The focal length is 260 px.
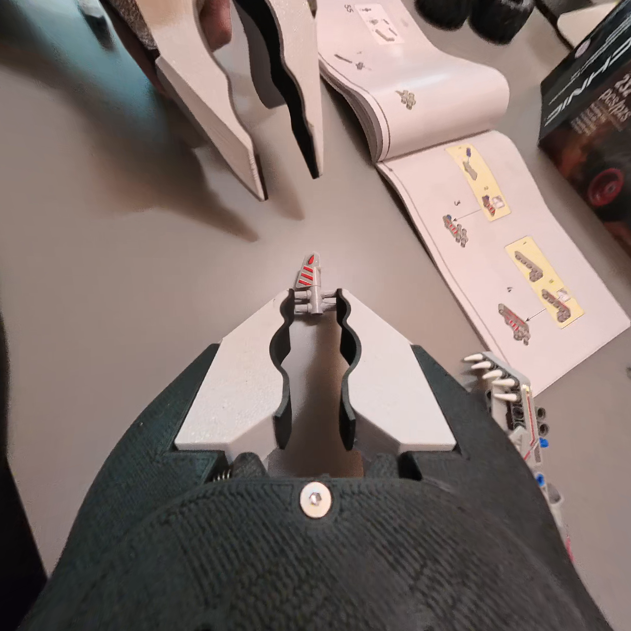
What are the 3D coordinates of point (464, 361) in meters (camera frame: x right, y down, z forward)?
(0.096, 0.030, 0.170)

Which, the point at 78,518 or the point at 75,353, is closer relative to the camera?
the point at 78,518

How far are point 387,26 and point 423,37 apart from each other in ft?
0.121

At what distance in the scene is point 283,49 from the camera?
0.120 m

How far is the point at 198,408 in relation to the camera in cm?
7.1

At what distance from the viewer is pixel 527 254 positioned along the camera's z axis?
20.3 cm

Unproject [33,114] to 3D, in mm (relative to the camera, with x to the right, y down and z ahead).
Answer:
(-170, -122, 160)

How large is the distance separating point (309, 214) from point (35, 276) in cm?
15.4

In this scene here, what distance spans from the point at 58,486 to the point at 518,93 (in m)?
0.450

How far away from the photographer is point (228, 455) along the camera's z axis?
63mm

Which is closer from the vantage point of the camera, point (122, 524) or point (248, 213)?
point (122, 524)

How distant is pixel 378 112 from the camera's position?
0.180 meters

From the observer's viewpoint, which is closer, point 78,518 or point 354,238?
point 78,518

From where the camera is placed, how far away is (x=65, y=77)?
0.171 m

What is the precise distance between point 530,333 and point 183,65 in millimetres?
245

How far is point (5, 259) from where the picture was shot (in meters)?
0.137

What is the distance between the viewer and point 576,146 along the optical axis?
0.221m
